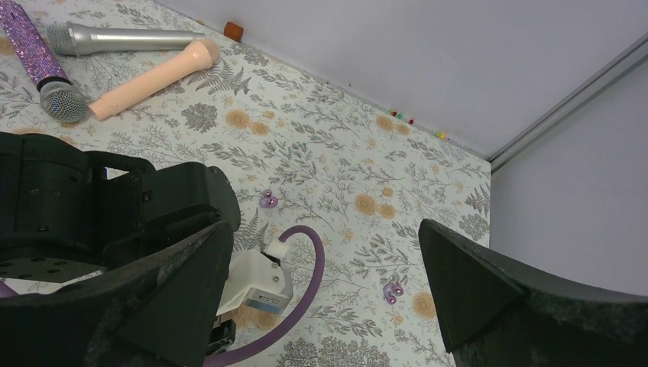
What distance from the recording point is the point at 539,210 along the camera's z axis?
1.844ft

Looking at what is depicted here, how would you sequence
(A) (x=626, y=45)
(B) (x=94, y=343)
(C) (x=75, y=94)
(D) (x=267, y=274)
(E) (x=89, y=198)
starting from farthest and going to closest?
(A) (x=626, y=45) > (C) (x=75, y=94) > (D) (x=267, y=274) > (E) (x=89, y=198) > (B) (x=94, y=343)

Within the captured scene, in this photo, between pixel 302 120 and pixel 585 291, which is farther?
pixel 302 120

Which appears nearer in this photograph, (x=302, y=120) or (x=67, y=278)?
(x=67, y=278)

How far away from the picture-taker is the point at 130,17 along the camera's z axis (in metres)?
0.606

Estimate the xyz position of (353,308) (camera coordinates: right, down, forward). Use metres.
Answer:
(0.037, 0.171, 0.466)

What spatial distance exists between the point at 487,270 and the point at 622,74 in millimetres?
616

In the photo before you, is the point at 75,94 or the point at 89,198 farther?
the point at 75,94

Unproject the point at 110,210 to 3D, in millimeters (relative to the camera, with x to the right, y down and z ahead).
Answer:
(-140, 15, 212)

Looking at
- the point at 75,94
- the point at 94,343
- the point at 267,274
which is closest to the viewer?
the point at 94,343

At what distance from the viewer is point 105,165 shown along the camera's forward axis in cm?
23.5

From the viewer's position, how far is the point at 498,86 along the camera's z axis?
1.968ft

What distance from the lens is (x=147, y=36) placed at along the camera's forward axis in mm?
561

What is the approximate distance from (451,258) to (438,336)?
1.431ft

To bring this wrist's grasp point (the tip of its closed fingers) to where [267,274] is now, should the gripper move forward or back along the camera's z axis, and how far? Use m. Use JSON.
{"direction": "forward", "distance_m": 0.144}

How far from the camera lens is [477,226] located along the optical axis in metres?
0.613

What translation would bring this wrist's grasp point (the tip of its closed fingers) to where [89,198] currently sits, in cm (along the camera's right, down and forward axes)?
(-14.9, -1.1, 5.8)

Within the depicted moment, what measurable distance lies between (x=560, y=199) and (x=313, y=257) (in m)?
0.408

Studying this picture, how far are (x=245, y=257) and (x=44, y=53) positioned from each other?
0.454 metres

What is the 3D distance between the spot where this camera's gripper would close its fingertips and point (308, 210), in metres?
0.373

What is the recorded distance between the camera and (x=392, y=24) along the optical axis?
569 mm

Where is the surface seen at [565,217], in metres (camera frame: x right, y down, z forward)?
(0.369, 0.047, 0.505)

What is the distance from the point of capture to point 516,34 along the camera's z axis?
0.523 m

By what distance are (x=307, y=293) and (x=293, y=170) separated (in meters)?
0.220

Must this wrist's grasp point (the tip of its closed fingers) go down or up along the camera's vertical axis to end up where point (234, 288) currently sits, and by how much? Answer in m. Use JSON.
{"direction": "down", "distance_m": 0.068}

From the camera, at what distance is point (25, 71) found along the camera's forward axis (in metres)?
0.491

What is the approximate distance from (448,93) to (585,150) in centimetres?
24.6
